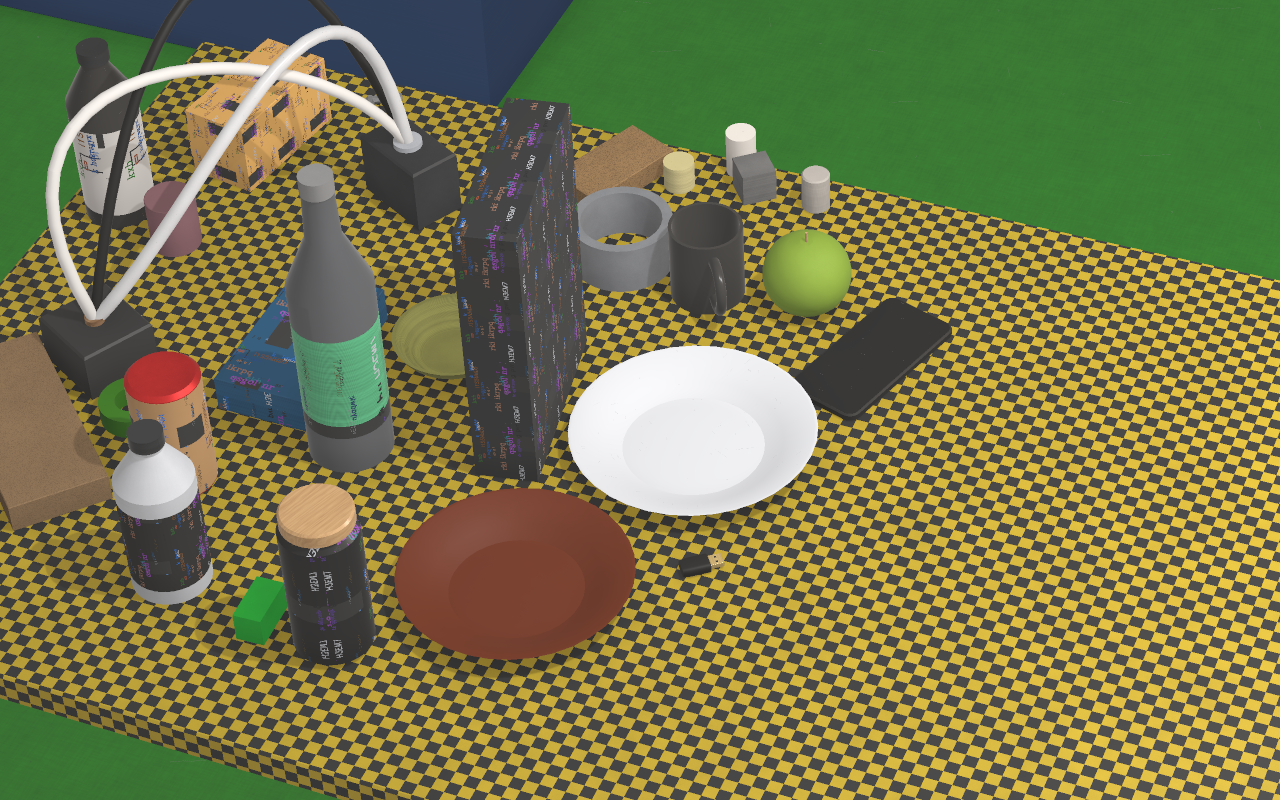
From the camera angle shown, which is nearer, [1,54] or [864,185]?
[864,185]

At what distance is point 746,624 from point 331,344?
422 millimetres

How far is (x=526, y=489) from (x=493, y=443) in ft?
0.17

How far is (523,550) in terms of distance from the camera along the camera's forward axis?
286.0cm

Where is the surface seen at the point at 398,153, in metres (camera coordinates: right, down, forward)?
(-0.227, -0.231, 3.171)

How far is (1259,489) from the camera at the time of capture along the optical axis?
9.456ft

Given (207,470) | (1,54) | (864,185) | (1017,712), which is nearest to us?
(1017,712)

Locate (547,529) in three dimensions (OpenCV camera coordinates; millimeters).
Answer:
(-79, 110, 2871)

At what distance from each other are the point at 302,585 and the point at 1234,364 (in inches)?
34.24

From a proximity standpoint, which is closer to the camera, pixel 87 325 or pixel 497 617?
pixel 497 617

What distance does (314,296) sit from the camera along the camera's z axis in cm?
281.9

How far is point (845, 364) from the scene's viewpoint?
3011 mm

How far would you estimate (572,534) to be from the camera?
9.394 feet

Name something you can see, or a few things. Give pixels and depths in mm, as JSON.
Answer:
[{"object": "can", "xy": [175, 407], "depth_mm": 2854}]

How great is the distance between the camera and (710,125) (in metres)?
4.60

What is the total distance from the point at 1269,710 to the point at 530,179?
741 mm

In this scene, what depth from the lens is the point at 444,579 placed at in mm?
2836

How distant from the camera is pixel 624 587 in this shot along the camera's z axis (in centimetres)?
279.8
